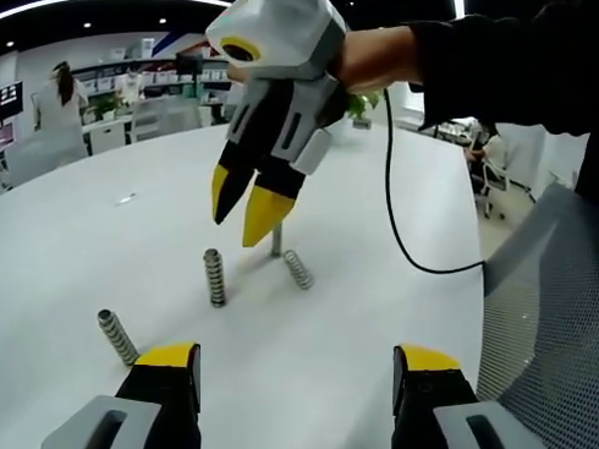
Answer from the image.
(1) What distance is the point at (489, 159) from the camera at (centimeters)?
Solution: about 229.9 centimeters
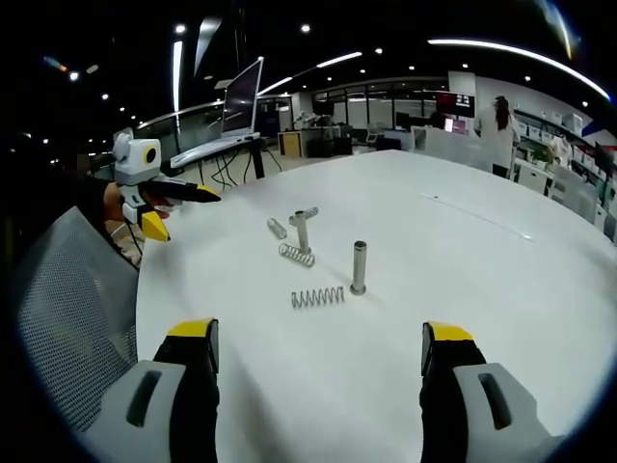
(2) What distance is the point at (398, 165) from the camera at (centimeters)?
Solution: about 68.9 centimeters
